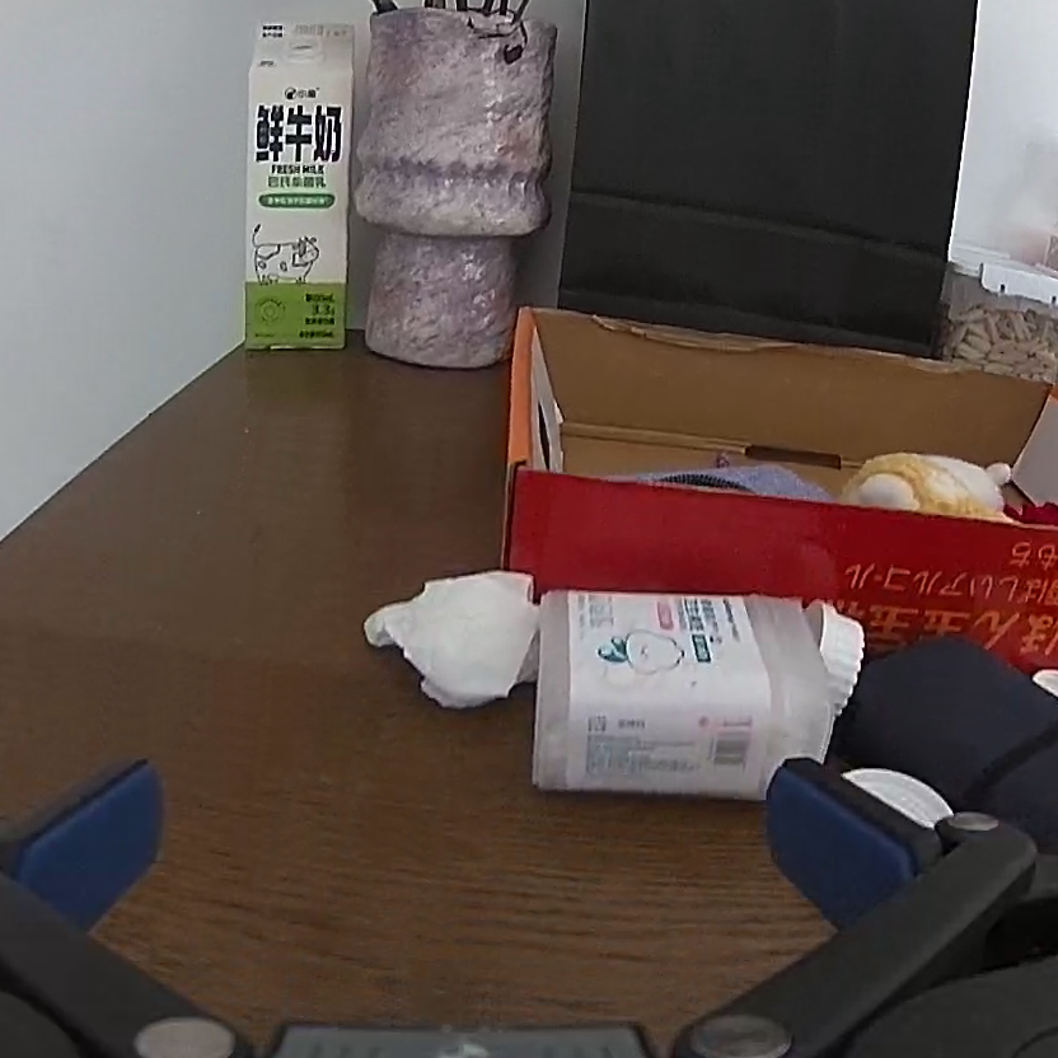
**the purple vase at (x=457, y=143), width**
126 mm

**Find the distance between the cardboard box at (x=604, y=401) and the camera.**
530 mm

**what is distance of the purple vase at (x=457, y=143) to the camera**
568 mm

